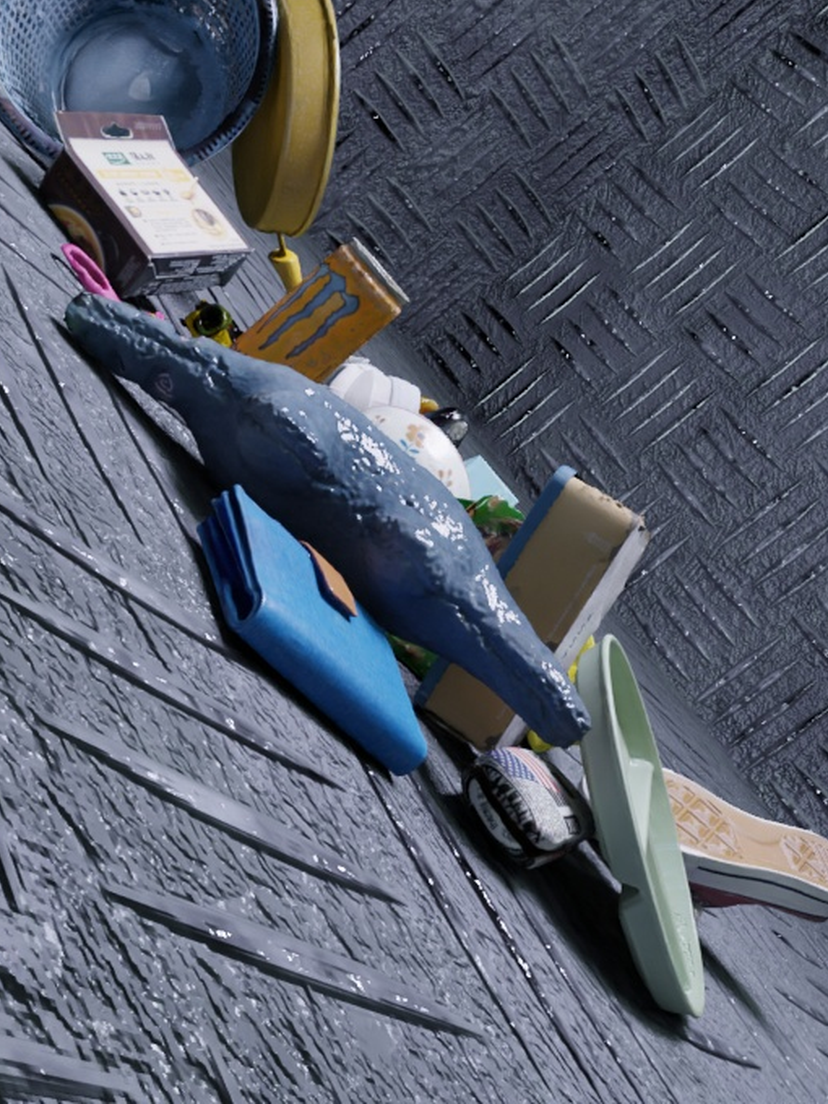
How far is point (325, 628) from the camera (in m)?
0.701
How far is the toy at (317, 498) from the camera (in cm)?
82.1
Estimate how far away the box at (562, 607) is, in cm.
89.3
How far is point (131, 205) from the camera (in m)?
1.006
